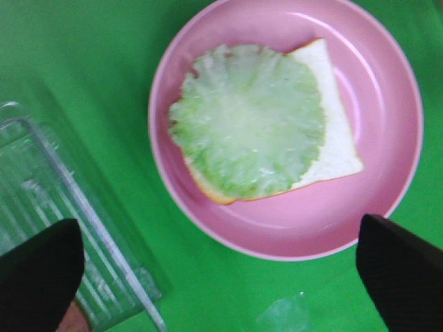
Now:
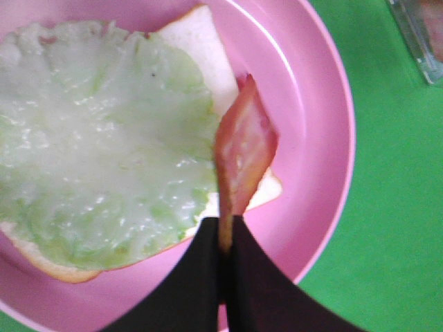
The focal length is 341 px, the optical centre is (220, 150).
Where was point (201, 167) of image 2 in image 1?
[308, 142]
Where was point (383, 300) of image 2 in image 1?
hidden
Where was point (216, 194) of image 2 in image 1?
[316, 162]
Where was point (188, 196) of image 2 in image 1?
[298, 160]
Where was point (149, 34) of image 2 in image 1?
[287, 54]
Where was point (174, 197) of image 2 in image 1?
[289, 159]
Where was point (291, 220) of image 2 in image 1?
[365, 194]
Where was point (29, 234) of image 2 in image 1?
[201, 167]
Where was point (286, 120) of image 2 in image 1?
[369, 121]
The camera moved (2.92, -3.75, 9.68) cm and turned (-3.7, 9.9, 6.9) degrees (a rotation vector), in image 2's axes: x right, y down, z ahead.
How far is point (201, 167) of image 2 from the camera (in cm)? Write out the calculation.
In image 1: (308, 142)
Lens distortion: small
With the camera's turn undone = (308, 142) rotated by (3.7, -9.9, -6.9) degrees = (245, 114)
Shift in y = 114 - 167 = -53 px
Pixels from centre = 114 - 150 = -36 px
Depth = (focal length * move down - pixels from centre * move ahead) / shift = (341 * (-3.75) - (-36) * 9.68) / (-53) = (-1278.75 - (-348.48)) / (-53) = -930.27 / (-53) = 17.6 cm
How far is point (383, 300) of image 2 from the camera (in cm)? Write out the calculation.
In image 1: hidden, so can't triangulate
Estimated depth: about 26.1 cm
